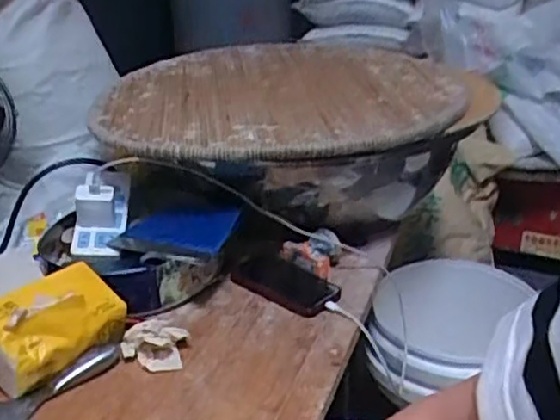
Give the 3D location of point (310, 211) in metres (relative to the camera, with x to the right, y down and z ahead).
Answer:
(0.047, 0.002, 1.030)

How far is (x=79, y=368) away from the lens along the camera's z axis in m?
0.787

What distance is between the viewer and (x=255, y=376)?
801 mm

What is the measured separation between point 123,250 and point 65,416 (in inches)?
11.36

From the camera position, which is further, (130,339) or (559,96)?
(559,96)

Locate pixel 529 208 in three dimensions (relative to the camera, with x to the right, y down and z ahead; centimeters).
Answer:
(66.2, -0.3, 180.4)

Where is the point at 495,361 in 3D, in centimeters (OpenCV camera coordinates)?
(11.5, 8.1, 36.3)

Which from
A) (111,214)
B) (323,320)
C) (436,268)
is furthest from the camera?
(436,268)

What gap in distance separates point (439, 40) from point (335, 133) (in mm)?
939

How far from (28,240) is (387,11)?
41.23 inches

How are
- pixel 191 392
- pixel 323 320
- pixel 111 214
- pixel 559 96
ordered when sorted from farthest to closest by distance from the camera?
pixel 559 96 > pixel 111 214 > pixel 323 320 > pixel 191 392

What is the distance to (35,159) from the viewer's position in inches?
49.92

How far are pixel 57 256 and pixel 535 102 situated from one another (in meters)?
1.211

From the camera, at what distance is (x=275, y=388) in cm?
77.6

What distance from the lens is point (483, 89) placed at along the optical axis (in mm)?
1028

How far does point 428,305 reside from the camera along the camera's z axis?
1110 millimetres

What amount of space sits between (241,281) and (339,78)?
0.389 meters

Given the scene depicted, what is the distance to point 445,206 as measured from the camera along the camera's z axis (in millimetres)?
1658

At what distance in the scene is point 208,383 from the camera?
785 millimetres

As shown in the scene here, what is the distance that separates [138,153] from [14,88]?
1.206ft

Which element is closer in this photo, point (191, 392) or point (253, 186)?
point (191, 392)

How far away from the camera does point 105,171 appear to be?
1020 mm

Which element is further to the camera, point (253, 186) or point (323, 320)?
point (253, 186)
